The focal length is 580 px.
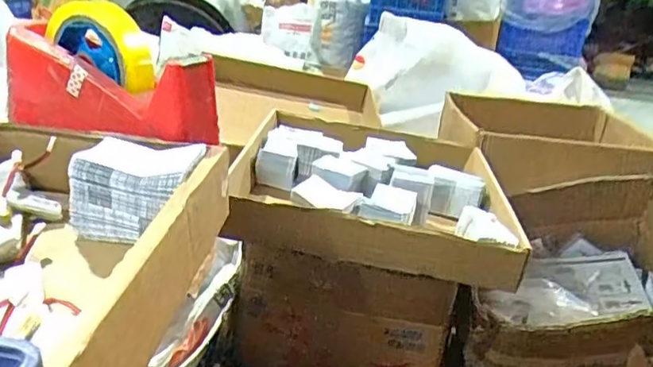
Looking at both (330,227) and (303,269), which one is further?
(303,269)

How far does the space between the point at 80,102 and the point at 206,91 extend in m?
0.109

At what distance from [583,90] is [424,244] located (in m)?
1.006

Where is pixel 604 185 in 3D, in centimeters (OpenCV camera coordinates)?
(43.6, 0.3, 90.6)

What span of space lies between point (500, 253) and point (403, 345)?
0.238 meters

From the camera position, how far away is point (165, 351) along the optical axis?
2.567 feet

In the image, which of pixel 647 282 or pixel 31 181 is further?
pixel 647 282

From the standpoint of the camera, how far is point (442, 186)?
32.35 inches

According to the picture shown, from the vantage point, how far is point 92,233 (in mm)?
378

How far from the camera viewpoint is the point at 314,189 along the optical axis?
710 mm

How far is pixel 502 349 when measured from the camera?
779 mm

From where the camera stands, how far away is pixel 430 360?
820mm

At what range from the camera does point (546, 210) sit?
3.046ft

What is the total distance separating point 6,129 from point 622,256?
0.909 metres

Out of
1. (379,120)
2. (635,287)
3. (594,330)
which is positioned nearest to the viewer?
(594,330)

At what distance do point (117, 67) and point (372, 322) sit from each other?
50.2 cm

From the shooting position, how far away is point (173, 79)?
1.351 feet

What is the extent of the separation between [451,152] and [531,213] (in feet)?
0.569

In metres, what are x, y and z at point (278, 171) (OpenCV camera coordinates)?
(-0.069, -0.016, 0.826)

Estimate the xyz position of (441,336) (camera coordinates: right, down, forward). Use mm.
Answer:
(160, 213, 802)

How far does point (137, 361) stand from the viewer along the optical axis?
10.75 inches

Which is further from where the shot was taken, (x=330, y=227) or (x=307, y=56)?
(x=307, y=56)

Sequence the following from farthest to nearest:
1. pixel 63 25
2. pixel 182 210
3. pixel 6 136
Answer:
pixel 63 25 > pixel 6 136 > pixel 182 210
